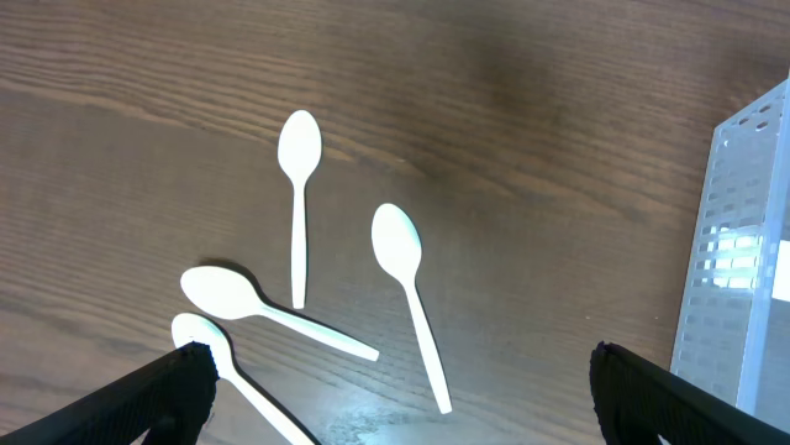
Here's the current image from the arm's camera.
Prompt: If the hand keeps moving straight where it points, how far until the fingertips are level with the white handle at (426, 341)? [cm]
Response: 17.1

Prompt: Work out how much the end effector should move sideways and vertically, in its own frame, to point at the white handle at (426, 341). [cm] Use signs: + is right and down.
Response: (+2.3, +15.0)

